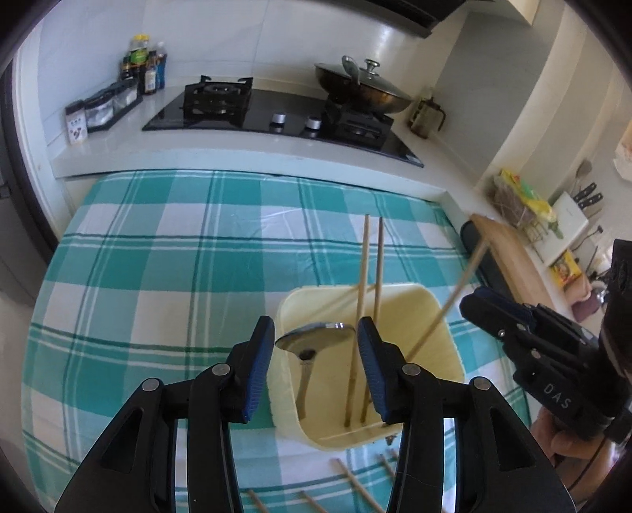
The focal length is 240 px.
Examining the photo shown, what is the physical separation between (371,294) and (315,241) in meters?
0.201

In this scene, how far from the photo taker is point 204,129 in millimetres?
449

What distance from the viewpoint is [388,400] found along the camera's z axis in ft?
0.221

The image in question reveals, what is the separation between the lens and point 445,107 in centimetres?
77.2

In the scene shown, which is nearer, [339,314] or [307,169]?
[339,314]

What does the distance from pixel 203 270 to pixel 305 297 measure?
190 millimetres

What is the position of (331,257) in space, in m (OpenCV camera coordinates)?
(0.029, -0.007, 0.394)

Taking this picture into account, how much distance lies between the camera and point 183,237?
1.106 feet

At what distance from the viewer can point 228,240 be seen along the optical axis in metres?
0.359

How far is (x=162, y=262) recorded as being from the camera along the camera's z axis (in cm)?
30.3

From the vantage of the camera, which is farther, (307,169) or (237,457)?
(307,169)

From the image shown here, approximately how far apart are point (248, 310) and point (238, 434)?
155 millimetres

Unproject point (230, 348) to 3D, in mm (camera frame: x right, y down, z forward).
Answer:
(-98, 103, 264)

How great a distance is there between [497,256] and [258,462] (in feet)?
1.875

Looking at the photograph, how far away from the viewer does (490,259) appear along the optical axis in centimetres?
44.1

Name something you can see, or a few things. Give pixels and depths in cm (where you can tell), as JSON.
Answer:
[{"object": "metal spoon", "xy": [316, 337]}, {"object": "cream plastic container", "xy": [435, 316], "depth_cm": 21.9}]

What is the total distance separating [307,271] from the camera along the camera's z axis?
0.365m
